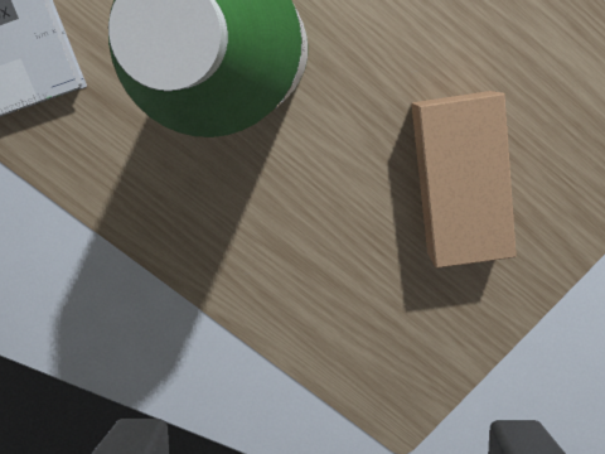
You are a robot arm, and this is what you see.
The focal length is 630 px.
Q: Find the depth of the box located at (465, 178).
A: 33.6 cm.
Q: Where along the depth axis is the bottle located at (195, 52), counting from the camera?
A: 17.0 cm.
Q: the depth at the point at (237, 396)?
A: 40.8 cm.
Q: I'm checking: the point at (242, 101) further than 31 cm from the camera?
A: No.
